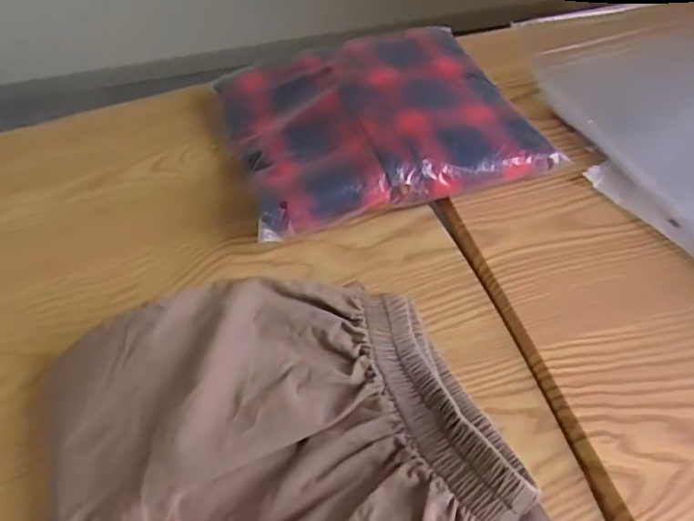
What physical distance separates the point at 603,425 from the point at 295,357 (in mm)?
205

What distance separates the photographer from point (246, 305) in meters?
0.37

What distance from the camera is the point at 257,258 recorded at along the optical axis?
481 millimetres

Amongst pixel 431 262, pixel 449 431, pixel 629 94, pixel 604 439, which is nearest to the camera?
pixel 449 431

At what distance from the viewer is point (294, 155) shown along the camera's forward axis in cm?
50.6

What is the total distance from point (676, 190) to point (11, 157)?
0.65m

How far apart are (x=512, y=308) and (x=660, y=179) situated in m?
0.20

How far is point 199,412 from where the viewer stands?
13.17 inches

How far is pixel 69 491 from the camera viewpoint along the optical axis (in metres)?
0.33

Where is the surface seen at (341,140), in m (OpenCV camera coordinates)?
(-0.005, -0.106, 0.501)

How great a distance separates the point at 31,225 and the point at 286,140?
9.84 inches

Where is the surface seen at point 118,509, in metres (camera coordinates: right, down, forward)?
(-0.129, 0.141, 0.321)

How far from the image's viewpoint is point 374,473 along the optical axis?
318 mm

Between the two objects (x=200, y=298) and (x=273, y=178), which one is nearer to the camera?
(x=200, y=298)

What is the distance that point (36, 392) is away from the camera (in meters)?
0.40

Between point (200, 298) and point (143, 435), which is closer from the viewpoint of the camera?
point (143, 435)

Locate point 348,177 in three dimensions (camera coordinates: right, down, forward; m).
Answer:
(0.001, -0.070, 0.476)

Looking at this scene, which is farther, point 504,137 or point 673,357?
point 504,137

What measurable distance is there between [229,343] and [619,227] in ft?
1.12

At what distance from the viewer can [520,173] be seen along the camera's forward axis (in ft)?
1.64

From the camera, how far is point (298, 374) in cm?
35.6

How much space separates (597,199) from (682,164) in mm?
88

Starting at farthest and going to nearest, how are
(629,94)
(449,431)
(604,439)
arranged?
(629,94) > (604,439) > (449,431)
